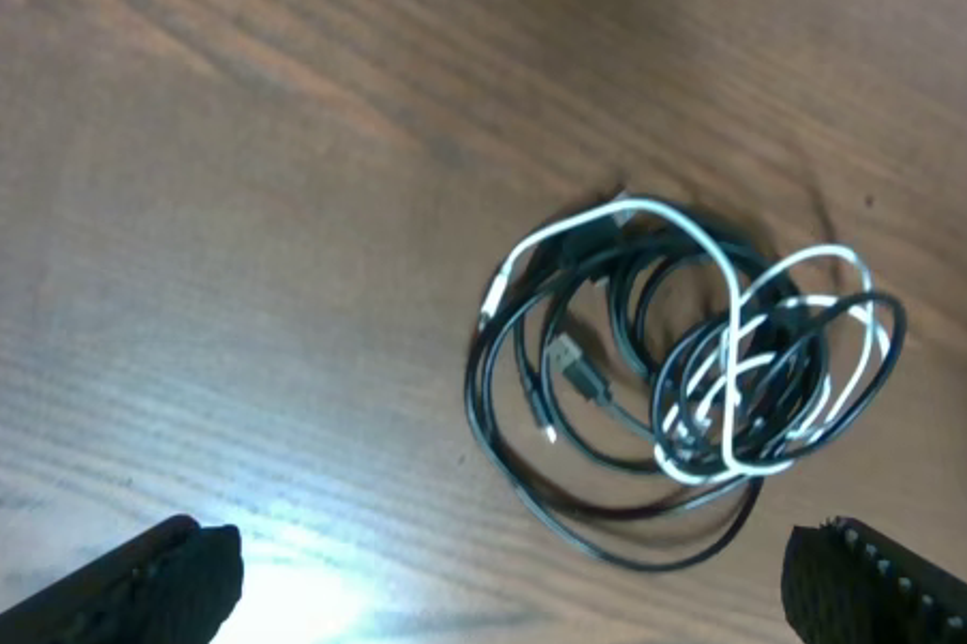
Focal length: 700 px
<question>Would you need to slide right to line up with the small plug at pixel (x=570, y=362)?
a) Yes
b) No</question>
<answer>a) Yes</answer>
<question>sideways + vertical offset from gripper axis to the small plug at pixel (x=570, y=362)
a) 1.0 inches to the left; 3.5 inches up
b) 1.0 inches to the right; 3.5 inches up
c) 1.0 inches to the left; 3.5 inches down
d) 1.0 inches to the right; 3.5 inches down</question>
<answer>d) 1.0 inches to the right; 3.5 inches down</answer>
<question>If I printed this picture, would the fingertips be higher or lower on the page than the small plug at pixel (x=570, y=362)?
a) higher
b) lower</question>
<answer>b) lower</answer>
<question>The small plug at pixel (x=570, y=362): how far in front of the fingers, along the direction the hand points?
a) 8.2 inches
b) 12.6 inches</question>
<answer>a) 8.2 inches</answer>
